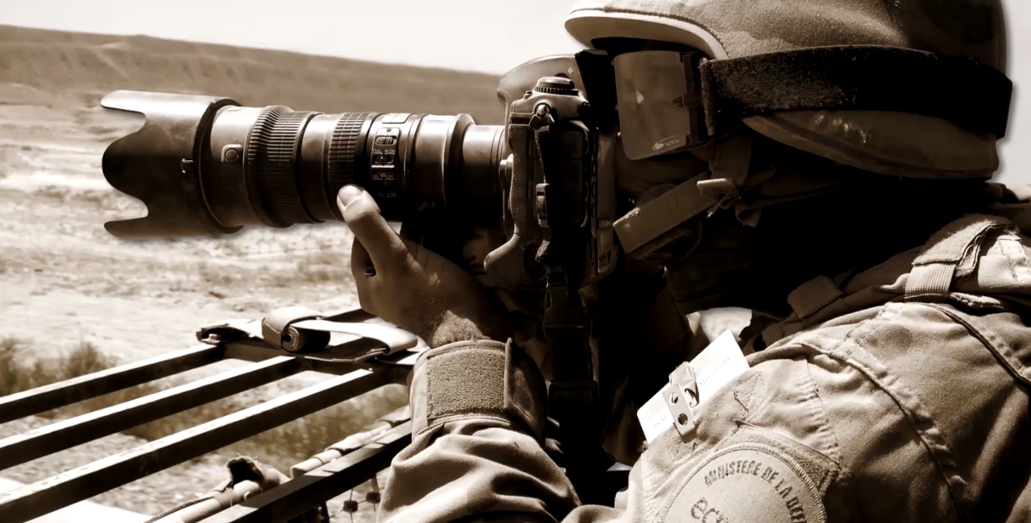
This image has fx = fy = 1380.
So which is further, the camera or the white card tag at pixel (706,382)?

The camera.

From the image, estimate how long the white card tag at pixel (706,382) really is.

Approx. 2.9 inches.

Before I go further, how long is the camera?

Approx. 14.9 inches.

